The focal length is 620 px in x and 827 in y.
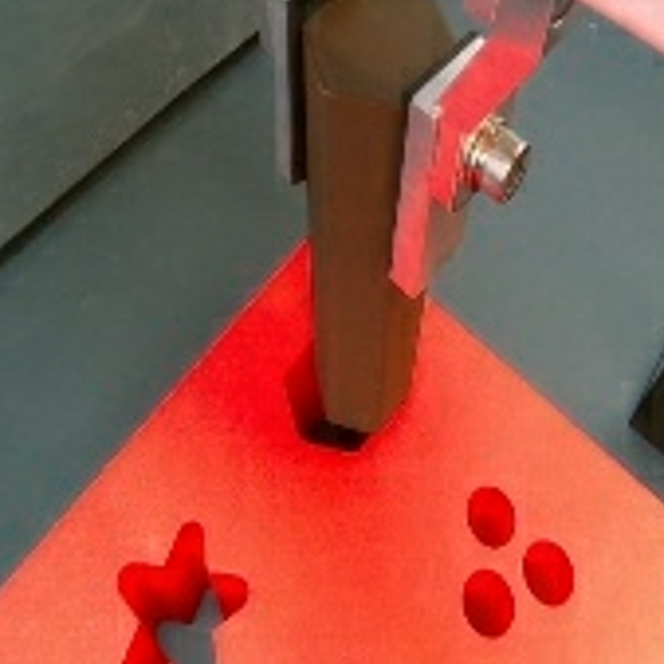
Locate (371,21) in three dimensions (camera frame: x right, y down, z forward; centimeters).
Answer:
(0.8, -5.0, 13.0)

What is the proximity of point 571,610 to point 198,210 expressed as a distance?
21.1 cm

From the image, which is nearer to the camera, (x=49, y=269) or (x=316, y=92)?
(x=316, y=92)

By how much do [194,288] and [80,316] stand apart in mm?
51

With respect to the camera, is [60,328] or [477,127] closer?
[477,127]

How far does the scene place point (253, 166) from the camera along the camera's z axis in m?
0.32

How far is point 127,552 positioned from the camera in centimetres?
18.0

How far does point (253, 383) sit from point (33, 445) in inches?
4.13

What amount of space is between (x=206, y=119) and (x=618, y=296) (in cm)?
21.8

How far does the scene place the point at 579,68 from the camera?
35.4 centimetres

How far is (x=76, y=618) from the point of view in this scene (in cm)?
17.2

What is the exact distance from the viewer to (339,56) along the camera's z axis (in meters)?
0.12

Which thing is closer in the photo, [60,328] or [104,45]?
[60,328]

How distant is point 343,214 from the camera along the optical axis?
14.1 cm

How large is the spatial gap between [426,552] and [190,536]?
0.235ft

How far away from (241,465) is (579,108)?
0.25m

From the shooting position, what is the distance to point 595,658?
17.1 cm

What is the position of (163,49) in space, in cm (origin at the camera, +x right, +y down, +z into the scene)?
(-8.9, -11.2, 32.1)

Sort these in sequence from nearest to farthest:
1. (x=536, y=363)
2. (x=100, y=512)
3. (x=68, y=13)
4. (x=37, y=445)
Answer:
(x=100, y=512), (x=37, y=445), (x=536, y=363), (x=68, y=13)

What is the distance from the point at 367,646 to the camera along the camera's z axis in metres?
0.17

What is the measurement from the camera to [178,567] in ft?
0.62

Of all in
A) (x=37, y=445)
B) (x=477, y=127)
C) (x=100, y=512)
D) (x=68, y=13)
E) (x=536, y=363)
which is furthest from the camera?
(x=68, y=13)

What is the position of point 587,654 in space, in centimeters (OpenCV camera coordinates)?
(7.1, 6.7, 17.1)
